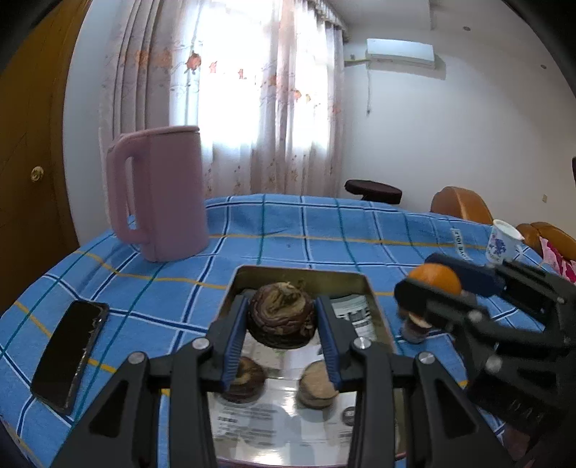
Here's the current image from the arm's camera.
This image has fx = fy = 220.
**Question:** How far are the point at (263, 199) and the point at (444, 310) from each other in cm?
**Answer:** The straight-line distance between the point at (263, 199) and the point at (444, 310) is 41.8cm.

**Question:** delta depth the point at (376, 121) vs the point at (376, 235) in cm?
**Answer:** From the camera, the point at (376, 121) is more distant than the point at (376, 235) by 167.6cm.

**Question:** closer one? the point at (165, 175) / the point at (444, 310)
**Answer:** Of the point at (165, 175) and the point at (444, 310), the shallower in depth is the point at (444, 310).

**Question:** how far between the point at (165, 175) and the point at (246, 71)
Give it in cm.
**Answer:** distance from the point at (165, 175) to the point at (246, 71) is roughly 117.5cm

**Question:** I'm wondering how far the point at (376, 235) is from the point at (376, 121). Give it in cm.
**Answer:** The point at (376, 235) lies at a distance from the point at (376, 121) of about 238.3cm.

